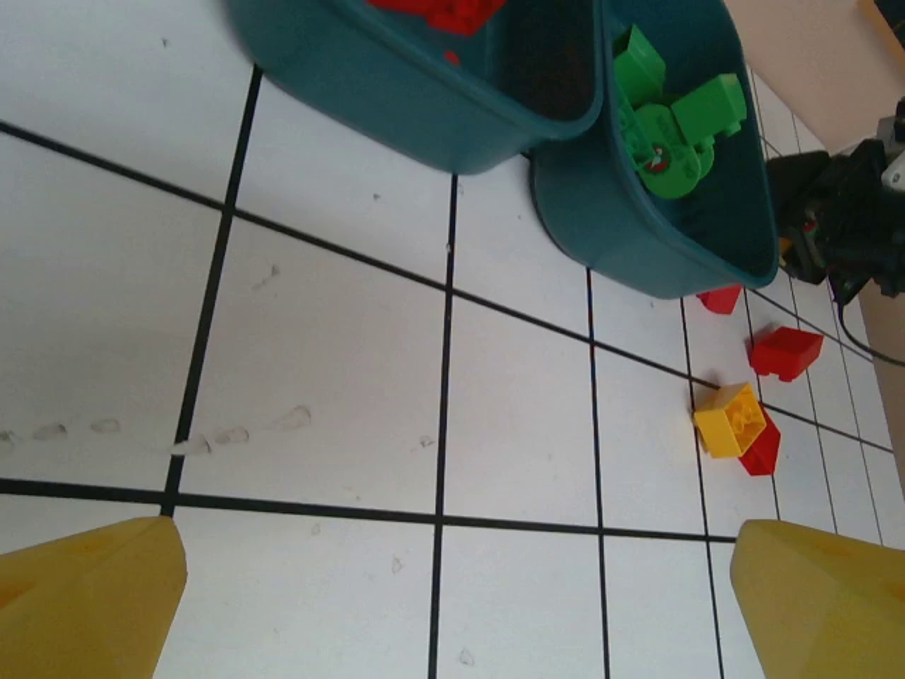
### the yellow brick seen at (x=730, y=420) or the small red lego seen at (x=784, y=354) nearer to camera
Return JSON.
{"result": "yellow brick"}

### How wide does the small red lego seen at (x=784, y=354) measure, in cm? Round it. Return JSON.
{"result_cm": 5}

